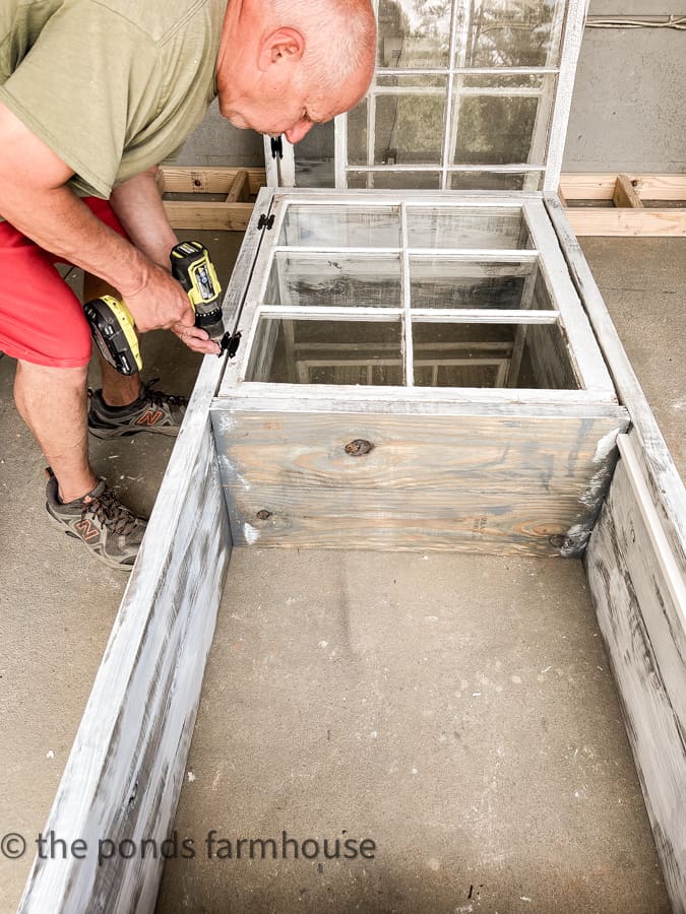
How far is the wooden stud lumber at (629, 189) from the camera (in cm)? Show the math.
Edge pixels: (626, 175), (626, 208)
Physical size ~ 14.7 cm
Size in pixels = 208 - 175 = 33 px
Focal length ~ 650 px
Distance from the camera = focal length * physical size / size in pixels = 650 * 14.7 / 33 = 289.5 cm
